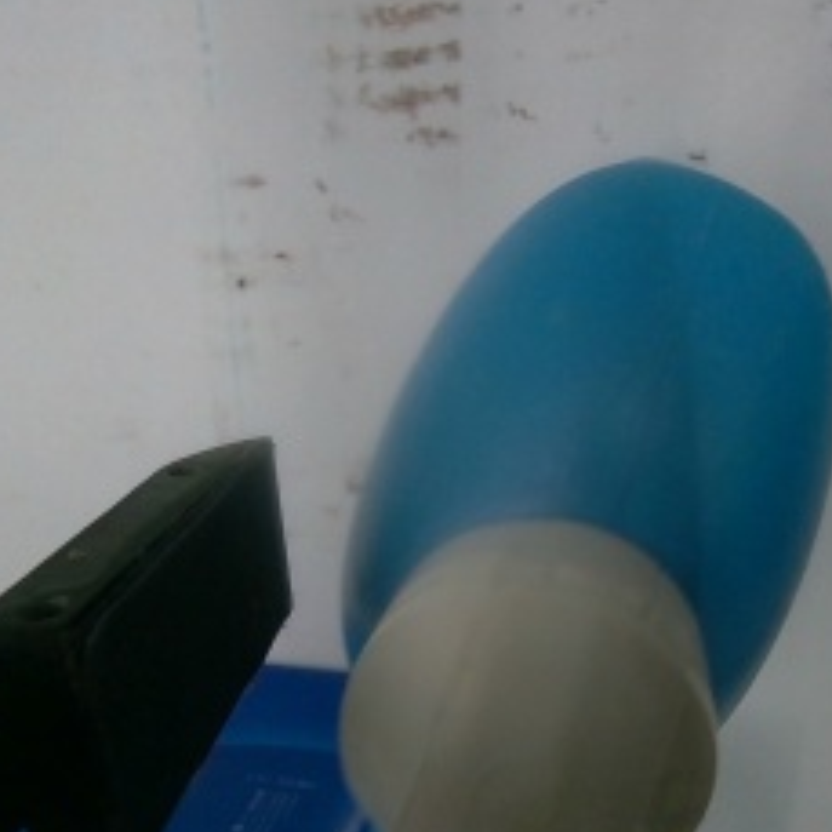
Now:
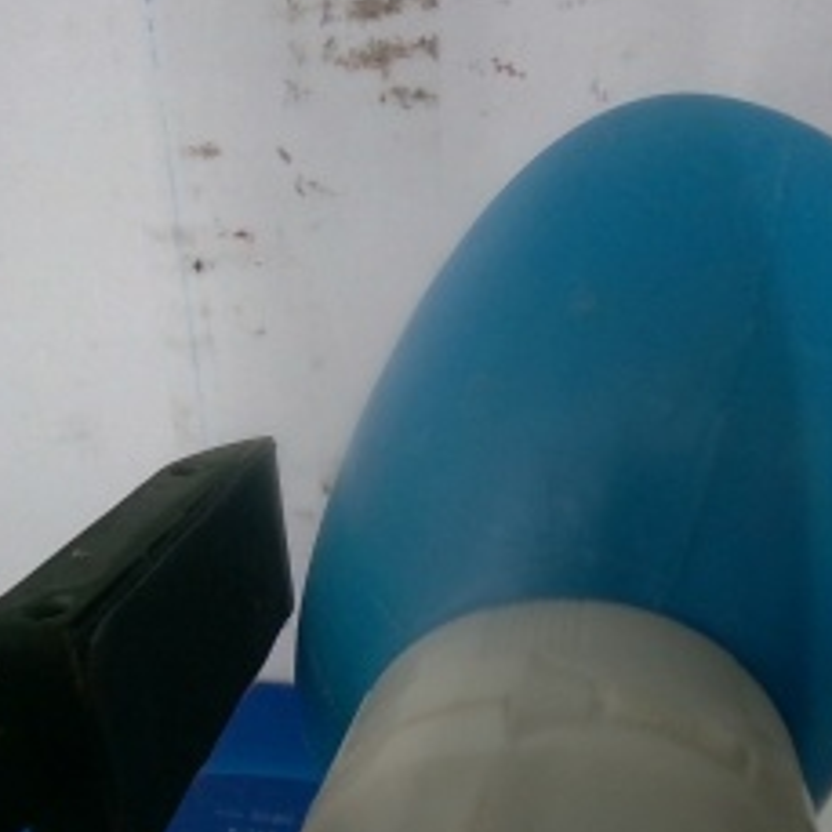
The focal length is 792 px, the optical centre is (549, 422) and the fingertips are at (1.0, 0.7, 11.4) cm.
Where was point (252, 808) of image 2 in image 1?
[279, 774]
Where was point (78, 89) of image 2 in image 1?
[140, 125]
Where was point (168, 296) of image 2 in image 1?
[214, 310]
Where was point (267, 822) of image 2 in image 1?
[292, 787]
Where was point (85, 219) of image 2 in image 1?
[142, 241]
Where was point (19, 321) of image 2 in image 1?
[79, 331]
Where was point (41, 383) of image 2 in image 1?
[96, 387]
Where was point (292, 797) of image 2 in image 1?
[314, 765]
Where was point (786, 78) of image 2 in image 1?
[768, 123]
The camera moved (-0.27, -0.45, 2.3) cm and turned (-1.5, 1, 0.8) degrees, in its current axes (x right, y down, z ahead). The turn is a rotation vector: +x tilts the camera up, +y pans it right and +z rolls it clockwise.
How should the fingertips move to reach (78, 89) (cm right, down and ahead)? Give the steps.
Match in image 1: (140, 125)
Lens distortion: small
Corrected for the turn = (140, 125) rotated by (1.5, -1, -0.8) degrees = (114, 104)
Disparity in x = 114 − 78 = 36 px
Pixels from centre = 114 − 549 = -435 px
Depth = (focal length × move right − pixels from centre × move ahead) / disparity = (792 × (-0.27) − (-435) × 2.3) / 36 = (-213.84 − (-1000.5)) / 36 = 786.66 / 36 = 21.9 cm
Right of the camera ≈ -13.2 cm
Down from the camera ≈ -9.3 cm
From the fingertips = (right, down, depth) − fingertips = (-13.2, -9.3, 21.9) − (1.0, 0.7, 11.4) = (-14.2, -10.0, 10.5) cm
Is that point where the fingertips would close? no
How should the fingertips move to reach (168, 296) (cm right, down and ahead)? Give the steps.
Match in image 1: (214, 310)
Lens distortion: small
Corrected for the turn = (214, 310) rotated by (1.5, -1, -0.8) degrees = (194, 293)
Disparity in x = 194 − 168 = 26 px
Pixels from centre = 194 − 549 = -355 px
Depth = (focal length × move right − pixels from centre × move ahead) / disparity = (792 × (-0.27) − (-355) × 2.3) / 26 = (-213.84 − (-816.5)) / 26 = 602.66 / 26 = 23.2 cm
Right of the camera = (x − centre x) × depth / focal length = (168 − 549) × 23.2 / 792 = -11.2 cm
Down from the camera = (y − centre y) × depth / focal length = (296 − 422) × 23.2 / 792 = -3.7 cm
From the fingertips = (right, down, depth) − fingertips = (-11.2, -3.7, 23.2) − (1.0, 0.7, 11.4) = (-12.2, -4.4, 11.8) cm
Is that point where the fingertips would close? no
